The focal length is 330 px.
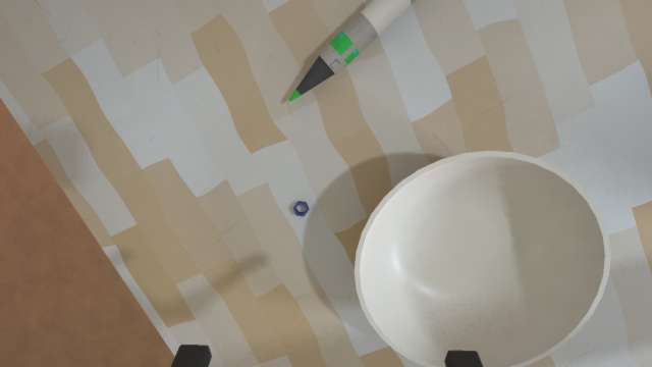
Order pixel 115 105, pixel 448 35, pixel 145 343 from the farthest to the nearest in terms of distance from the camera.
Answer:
pixel 145 343, pixel 115 105, pixel 448 35

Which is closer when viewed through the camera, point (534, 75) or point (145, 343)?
point (534, 75)

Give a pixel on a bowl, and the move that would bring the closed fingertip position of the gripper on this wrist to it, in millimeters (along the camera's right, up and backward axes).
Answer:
[483, 260], offset (109, 4, -117)

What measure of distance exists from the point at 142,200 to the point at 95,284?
1.081 meters

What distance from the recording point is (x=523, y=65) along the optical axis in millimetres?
201

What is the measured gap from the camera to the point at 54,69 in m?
0.223

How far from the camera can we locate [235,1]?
8.03 inches

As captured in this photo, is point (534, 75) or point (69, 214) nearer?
point (534, 75)

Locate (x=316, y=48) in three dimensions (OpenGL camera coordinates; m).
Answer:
(-0.006, 0.085, -0.207)

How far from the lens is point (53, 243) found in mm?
1044

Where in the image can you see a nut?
[301,213]

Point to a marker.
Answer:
(351, 42)

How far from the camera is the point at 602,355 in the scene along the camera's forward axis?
0.244 m

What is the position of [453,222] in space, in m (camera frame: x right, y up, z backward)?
(0.087, -0.027, -0.224)

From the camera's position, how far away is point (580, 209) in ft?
0.594

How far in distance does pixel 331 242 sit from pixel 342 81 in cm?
11.2

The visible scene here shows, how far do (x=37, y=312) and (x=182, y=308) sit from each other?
1.261 m

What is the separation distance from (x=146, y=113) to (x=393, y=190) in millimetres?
174

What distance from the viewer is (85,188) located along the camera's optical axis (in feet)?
0.795

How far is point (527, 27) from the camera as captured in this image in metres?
0.196
